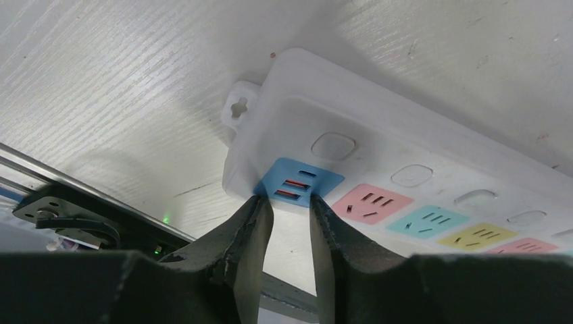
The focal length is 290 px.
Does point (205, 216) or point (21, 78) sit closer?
point (21, 78)

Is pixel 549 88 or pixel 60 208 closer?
pixel 549 88

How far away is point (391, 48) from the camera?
0.375ft

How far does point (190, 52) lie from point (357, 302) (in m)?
0.111

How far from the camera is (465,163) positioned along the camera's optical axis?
0.124 meters

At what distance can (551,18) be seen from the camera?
0.103 metres

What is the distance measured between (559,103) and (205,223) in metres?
0.237

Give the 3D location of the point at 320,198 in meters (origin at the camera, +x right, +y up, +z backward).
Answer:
(0.013, -0.015, -0.132)

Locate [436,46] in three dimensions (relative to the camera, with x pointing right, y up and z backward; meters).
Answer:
(0.056, 0.046, -0.113)

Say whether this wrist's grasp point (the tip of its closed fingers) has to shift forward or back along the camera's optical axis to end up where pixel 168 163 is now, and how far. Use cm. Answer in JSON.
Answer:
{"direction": "forward", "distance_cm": 3.0}

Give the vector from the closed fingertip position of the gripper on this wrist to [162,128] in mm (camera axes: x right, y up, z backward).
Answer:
(-68, 37, -6)

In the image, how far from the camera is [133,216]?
24.4cm

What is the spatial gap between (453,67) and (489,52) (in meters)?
0.013

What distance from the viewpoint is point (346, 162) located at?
0.400 ft

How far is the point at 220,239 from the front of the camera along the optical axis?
0.086 metres

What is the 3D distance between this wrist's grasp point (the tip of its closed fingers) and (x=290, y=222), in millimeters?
89

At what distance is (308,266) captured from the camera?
1.048 feet

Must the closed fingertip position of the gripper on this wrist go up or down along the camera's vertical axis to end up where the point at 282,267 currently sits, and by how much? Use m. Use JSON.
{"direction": "down", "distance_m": 0.096}

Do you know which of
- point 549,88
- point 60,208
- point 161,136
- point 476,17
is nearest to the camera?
point 476,17

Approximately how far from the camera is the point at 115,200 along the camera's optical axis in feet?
0.734

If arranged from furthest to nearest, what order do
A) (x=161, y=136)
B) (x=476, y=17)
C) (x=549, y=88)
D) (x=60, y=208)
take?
(x=60, y=208) → (x=161, y=136) → (x=549, y=88) → (x=476, y=17)

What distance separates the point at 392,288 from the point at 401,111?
0.097m

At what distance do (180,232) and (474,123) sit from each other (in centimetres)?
24.1

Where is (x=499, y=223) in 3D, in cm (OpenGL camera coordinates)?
(11.6, -3.3, -16.2)

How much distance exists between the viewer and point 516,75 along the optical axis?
122 mm

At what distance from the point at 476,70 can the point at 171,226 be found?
0.800ft

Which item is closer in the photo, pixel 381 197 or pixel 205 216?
pixel 381 197
